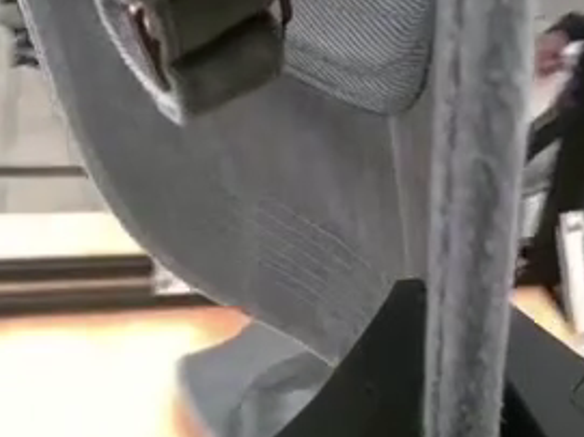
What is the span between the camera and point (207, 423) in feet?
1.989

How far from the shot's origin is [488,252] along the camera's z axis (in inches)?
2.42

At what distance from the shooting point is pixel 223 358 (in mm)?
668

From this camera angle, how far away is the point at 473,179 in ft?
0.195

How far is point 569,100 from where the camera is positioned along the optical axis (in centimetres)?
68.2

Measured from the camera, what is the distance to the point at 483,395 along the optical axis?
65 mm

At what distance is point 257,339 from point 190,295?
10.2 cm

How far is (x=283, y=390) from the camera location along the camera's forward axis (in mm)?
615

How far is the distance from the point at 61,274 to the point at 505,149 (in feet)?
2.500

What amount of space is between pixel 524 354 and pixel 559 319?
745 millimetres

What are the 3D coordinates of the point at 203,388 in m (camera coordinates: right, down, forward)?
(-0.076, 0.150, 0.637)

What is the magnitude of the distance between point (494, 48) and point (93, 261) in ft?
2.533

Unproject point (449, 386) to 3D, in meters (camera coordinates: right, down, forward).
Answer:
(0.015, 0.016, 0.066)

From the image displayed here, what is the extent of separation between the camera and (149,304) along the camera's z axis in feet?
2.468

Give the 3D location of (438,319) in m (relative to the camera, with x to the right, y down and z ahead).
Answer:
(0.014, 0.010, 0.066)

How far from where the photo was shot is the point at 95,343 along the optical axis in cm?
70.5
